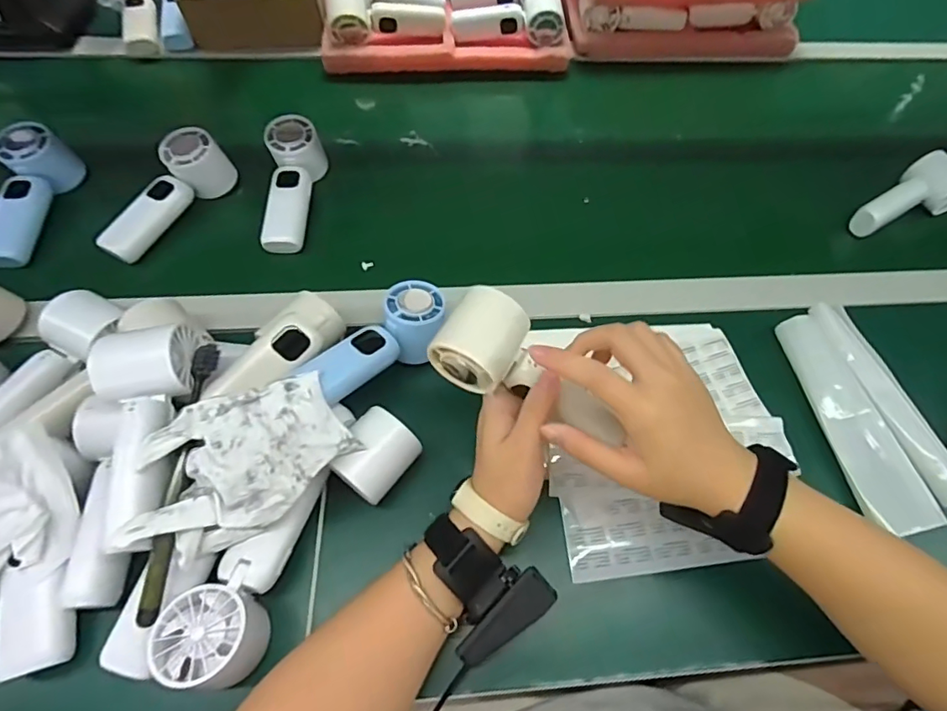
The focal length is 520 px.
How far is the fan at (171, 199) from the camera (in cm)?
54.8
